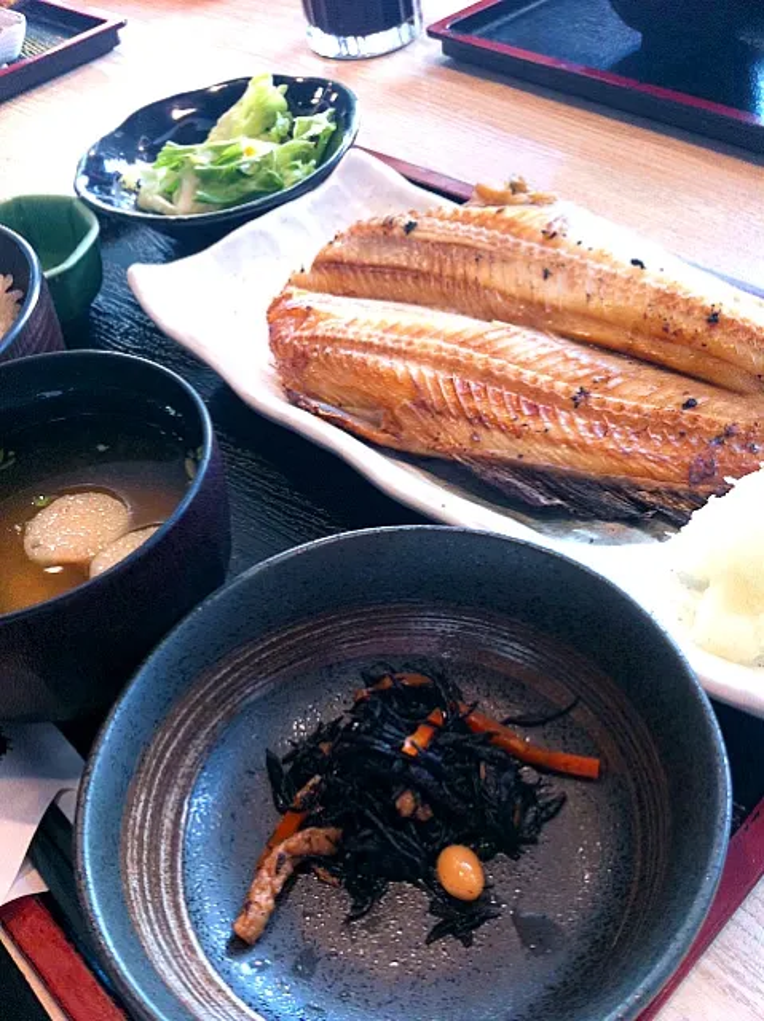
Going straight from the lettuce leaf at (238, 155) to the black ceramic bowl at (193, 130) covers 7.2 centimetres.
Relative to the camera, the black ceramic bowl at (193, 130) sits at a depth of 70.8 centimetres.
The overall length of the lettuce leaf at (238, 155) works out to 9.6 centimetres.
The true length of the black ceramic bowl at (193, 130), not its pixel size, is 13.7 centimetres.
